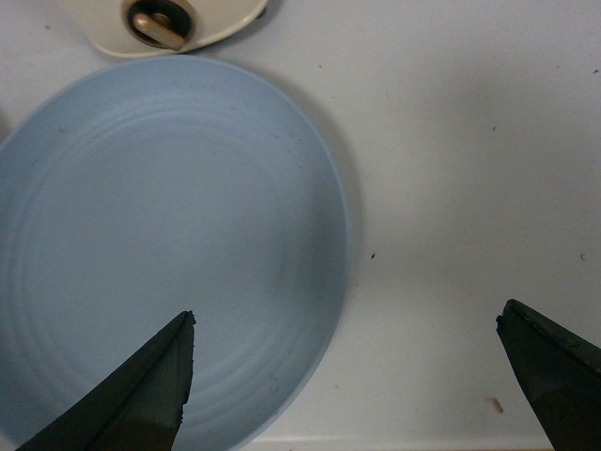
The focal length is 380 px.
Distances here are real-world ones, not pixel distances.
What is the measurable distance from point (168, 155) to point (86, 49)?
0.122m

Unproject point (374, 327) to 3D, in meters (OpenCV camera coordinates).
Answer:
(0.039, 0.051, 0.197)

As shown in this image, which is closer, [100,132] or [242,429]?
[242,429]

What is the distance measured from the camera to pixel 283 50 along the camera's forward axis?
0.248m

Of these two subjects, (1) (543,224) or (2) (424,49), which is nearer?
(1) (543,224)

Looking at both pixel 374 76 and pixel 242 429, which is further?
pixel 374 76

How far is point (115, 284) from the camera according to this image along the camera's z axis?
0.719 ft

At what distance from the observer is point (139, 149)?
24.1 cm

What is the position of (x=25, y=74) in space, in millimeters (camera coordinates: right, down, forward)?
(-206, -117, 278)

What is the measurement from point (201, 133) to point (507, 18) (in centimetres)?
20.6

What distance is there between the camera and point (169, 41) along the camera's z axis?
8.60 inches

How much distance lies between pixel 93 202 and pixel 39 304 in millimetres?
69

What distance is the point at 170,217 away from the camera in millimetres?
224

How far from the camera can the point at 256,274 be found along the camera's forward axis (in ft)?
0.682

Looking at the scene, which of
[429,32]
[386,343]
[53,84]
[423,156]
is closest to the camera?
[386,343]

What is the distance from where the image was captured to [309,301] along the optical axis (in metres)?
0.195

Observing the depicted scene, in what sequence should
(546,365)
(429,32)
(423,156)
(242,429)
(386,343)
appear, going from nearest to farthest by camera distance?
(546,365) → (242,429) → (386,343) → (423,156) → (429,32)

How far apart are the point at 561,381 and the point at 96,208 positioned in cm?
24.5

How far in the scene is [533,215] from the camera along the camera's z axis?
0.659ft

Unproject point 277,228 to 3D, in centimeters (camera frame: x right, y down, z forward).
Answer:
(-1.3, -0.1, 21.3)

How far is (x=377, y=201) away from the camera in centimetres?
21.3

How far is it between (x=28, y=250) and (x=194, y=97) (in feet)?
0.463

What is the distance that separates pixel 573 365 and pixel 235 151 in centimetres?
19.5
